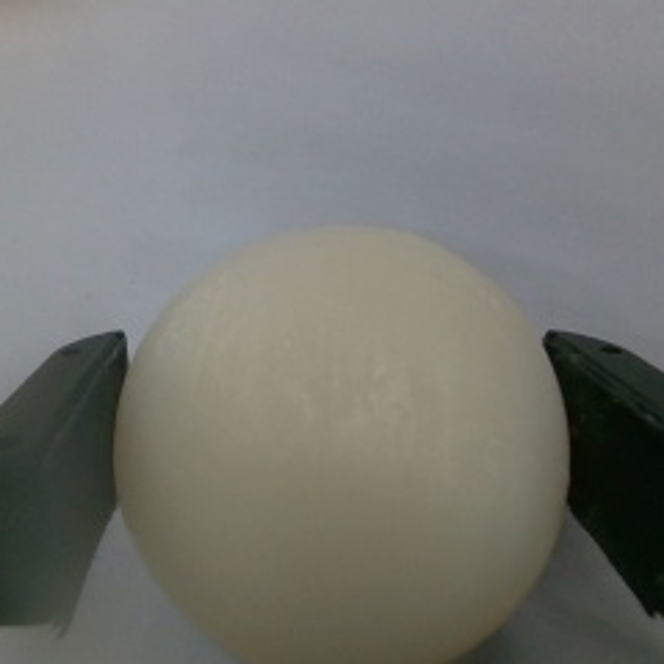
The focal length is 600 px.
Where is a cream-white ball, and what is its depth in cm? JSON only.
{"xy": [341, 435], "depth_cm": 7.1}
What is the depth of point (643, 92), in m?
0.14
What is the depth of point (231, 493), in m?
0.07
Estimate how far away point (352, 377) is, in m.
0.07
